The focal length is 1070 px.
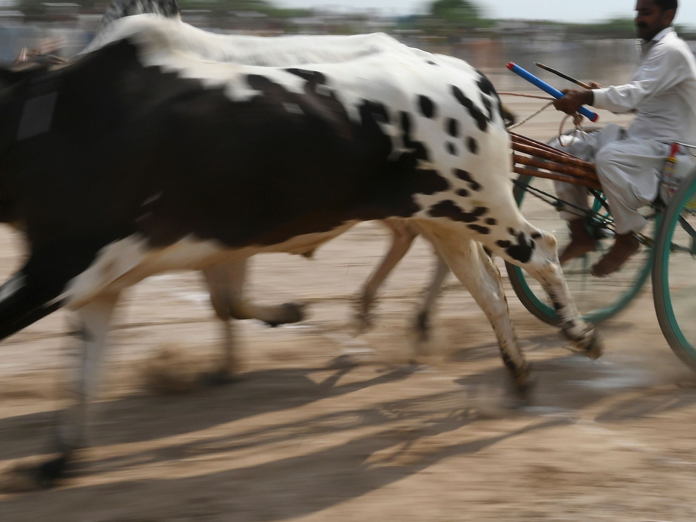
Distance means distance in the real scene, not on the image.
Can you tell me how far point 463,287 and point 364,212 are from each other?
7.64ft

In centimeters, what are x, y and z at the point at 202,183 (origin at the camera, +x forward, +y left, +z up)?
(400, 55, 29)

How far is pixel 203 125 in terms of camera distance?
400cm

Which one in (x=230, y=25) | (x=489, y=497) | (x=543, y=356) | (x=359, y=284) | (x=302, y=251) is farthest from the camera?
(x=230, y=25)

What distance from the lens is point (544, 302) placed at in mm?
6172

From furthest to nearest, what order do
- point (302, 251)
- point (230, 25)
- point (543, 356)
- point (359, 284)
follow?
1. point (230, 25)
2. point (359, 284)
3. point (543, 356)
4. point (302, 251)

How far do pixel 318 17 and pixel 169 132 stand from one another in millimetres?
22074

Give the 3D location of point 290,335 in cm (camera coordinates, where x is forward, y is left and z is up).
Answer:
(630, 34, -43)

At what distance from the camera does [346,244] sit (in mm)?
9011

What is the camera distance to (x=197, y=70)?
4.15m

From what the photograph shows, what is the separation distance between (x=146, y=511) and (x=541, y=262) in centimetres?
217

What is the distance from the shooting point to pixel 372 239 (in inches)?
363

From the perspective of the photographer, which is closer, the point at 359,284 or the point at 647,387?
the point at 647,387

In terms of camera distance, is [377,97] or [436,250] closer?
[377,97]

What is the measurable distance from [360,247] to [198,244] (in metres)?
4.84

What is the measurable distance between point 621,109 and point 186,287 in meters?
3.18

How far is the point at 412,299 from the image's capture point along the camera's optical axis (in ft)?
23.4

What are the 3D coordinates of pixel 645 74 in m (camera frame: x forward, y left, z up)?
(5.42, -1.47, 0.92)

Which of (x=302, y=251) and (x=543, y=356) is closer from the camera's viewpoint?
(x=302, y=251)

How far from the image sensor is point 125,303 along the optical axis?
6.67 metres

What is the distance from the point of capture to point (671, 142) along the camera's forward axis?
550 cm

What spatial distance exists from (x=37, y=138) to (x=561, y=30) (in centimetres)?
2829

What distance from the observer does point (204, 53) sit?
14.5ft
